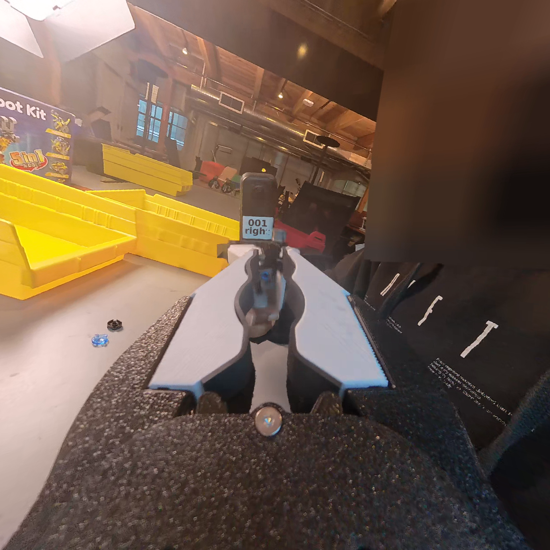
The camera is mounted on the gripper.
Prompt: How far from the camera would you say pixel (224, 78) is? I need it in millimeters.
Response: 4941

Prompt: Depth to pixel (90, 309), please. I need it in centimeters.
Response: 30.9

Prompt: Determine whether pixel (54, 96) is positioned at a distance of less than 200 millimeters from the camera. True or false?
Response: false

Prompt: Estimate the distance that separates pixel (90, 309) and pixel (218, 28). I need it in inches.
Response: 170.6

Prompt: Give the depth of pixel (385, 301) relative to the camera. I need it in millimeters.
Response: 273

